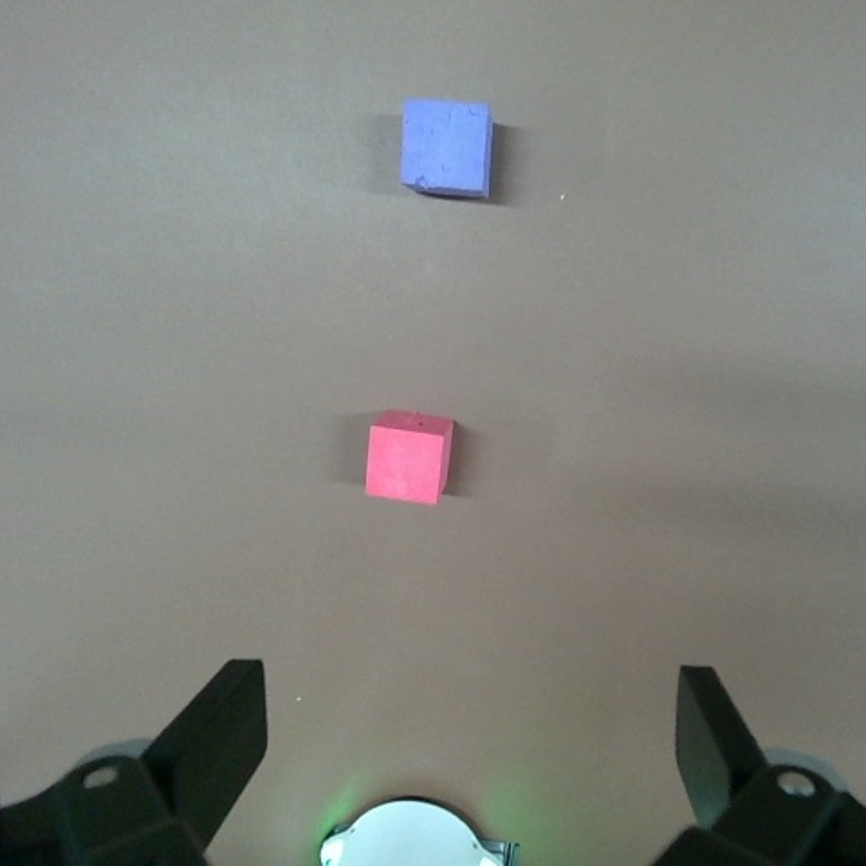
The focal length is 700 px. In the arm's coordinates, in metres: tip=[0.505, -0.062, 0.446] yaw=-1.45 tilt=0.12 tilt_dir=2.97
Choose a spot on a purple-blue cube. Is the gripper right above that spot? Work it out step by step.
Purple-blue cube: at (448, 147)
Going straight down, the gripper lands at: (522, 404)
Offset right in the picture ≈ -0.048 m
Offset up in the picture ≈ 0.199 m
Picture right, in the arm's axes = (cos(yaw), sin(yaw)) = (cos(-1.45), sin(-1.45)) = (0.121, -0.993)
Picture up, in the arm's axes = (-sin(yaw), cos(yaw)) = (0.993, 0.121)
Move = offset right × picture right + offset up × picture up = -0.048 × (0.121, -0.993) + 0.199 × (0.993, 0.121) = (0.192, 0.072) m
Goal = tip + move = (0.505, -0.062) + (0.192, 0.072) = (0.697, 0.010) m
Distance to move = √(0.192² + 0.072²) = 0.205 m
Lined up (within 0.02 m)? 0.205 ≥ 0.02, so no
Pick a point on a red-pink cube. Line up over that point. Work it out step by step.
Red-pink cube: at (410, 457)
Going straight down, the gripper lands at: (522, 404)
Offset right in the picture ≈ -0.090 m
Offset up in the picture ≈ -0.033 m
Picture right, in the arm's axes = (cos(yaw), sin(yaw)) = (cos(-1.45), sin(-1.45)) = (0.121, -0.993)
Picture up, in the arm's axes = (-sin(yaw), cos(yaw)) = (0.993, 0.121)
Move = offset right × picture right + offset up × picture up = -0.090 × (0.121, -0.993) + (-0.033) × (0.993, 0.121) = (-0.044, 0.085) m
Goal = tip + move = (0.505, -0.062) + (-0.044, 0.085) = (0.461, 0.023) m
Distance to move = √((-0.044)² + 0.085²) = 0.096 m
Lined up to begin with (within 0.02 m)? 0.096 ≥ 0.02, so no
